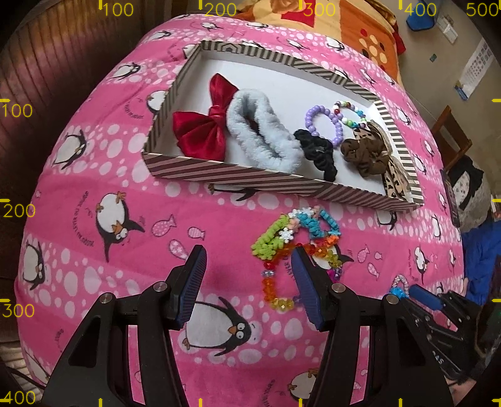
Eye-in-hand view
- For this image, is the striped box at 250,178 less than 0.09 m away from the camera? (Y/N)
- N.
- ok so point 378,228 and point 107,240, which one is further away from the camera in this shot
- Point 378,228.
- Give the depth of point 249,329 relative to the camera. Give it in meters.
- 0.128 m.
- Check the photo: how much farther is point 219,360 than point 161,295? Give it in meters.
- 0.043 m.
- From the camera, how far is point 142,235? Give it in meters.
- 0.136 m.
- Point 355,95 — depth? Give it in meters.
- 0.274 m.
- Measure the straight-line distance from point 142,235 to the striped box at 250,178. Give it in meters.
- 0.097 m.
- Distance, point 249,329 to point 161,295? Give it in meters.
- 0.090 m.
